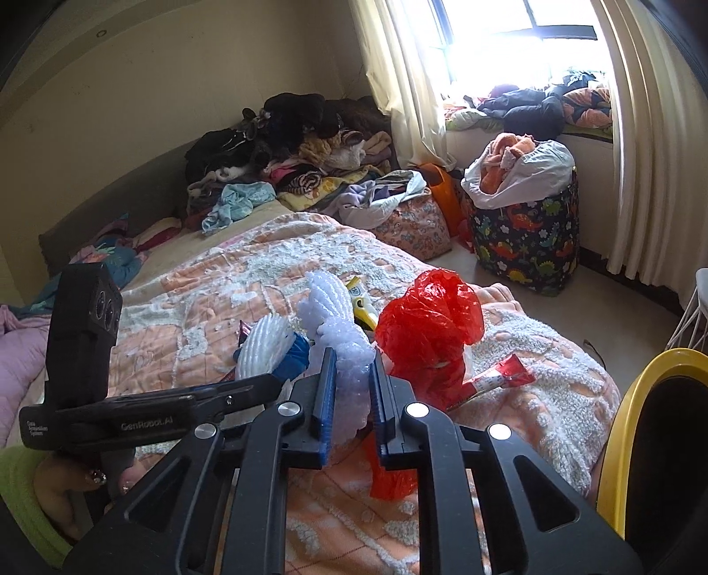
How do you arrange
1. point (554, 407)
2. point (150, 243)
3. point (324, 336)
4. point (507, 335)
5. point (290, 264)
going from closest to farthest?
1. point (324, 336)
2. point (554, 407)
3. point (507, 335)
4. point (290, 264)
5. point (150, 243)

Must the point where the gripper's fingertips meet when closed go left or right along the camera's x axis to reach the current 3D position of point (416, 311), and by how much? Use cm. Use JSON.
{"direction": "right", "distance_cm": 3.4}

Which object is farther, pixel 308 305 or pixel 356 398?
pixel 308 305

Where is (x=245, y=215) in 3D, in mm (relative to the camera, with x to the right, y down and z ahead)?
(-510, -353, 1198)

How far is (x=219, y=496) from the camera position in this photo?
0.052 m

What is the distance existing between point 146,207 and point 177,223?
418 mm

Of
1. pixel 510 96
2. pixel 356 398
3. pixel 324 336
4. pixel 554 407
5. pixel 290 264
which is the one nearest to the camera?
pixel 356 398

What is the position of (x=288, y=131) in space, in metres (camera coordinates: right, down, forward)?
(-0.399, -0.986, 1.460)

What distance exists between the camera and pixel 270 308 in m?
0.372

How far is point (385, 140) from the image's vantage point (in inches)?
63.92

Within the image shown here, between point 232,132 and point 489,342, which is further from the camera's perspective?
point 232,132

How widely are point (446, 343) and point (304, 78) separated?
2.732 metres

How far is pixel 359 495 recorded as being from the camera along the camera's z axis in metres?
0.152

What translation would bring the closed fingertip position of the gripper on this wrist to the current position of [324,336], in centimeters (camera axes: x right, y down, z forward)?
(-1.6, -1.2, 1.4)

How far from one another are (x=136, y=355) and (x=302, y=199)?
1378mm

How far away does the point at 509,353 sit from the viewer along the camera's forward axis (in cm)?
22.9

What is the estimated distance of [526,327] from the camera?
0.250 metres

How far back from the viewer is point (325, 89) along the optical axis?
2056 mm

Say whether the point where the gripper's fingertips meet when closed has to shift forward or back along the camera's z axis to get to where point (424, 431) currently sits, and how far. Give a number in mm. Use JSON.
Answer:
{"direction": "back", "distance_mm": 59}

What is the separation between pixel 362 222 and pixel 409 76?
982 mm

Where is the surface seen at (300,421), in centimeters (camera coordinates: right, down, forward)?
(-1.6, 4.2, 7.8)

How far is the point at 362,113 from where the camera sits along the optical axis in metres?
1.574

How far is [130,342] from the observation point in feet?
1.332

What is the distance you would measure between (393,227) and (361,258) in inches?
36.62

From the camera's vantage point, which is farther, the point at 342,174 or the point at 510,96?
the point at 342,174

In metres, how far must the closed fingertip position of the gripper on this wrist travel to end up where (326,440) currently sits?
0.058

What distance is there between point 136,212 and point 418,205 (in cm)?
214.2
